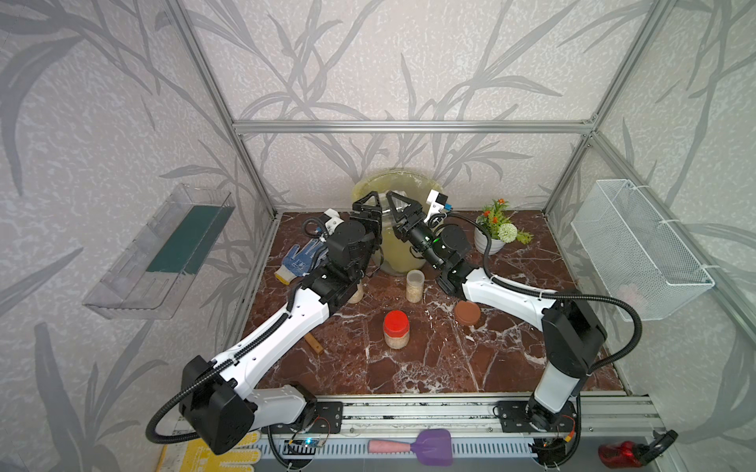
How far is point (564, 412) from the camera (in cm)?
75.8
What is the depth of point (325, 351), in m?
0.865
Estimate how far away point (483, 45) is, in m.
0.799
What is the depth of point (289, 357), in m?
0.856
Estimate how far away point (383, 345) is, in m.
0.872
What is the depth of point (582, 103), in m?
0.921
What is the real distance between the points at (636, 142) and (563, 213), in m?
0.401
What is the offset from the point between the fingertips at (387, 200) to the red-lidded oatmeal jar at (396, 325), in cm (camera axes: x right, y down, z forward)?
2.1, 32.7, 6.7
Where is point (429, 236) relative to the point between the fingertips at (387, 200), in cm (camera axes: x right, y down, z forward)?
9.8, 8.7, -4.6
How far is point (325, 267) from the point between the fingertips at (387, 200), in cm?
23.4
